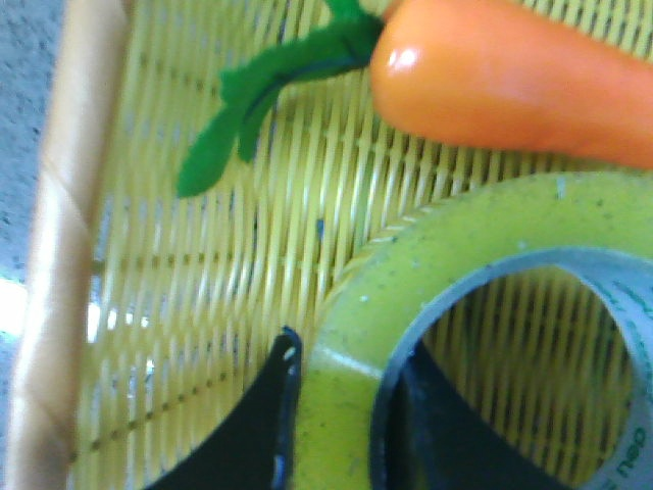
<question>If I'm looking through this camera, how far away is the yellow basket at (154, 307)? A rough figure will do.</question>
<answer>133 mm</answer>
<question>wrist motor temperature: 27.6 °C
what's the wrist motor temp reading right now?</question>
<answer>The wrist motor is reading 27.6 °C.</answer>
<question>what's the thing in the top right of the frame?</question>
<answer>It's an orange carrot with green leaves, probably a fake one.</answer>
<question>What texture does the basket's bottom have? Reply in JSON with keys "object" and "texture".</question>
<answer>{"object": "basket", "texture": "woven"}</answer>
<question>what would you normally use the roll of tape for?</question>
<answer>It's normally used for sticking things together or sealing packages.</answer>
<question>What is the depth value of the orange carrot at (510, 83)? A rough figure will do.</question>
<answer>142 mm</answer>
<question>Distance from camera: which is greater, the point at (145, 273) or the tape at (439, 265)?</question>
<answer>the point at (145, 273)</answer>
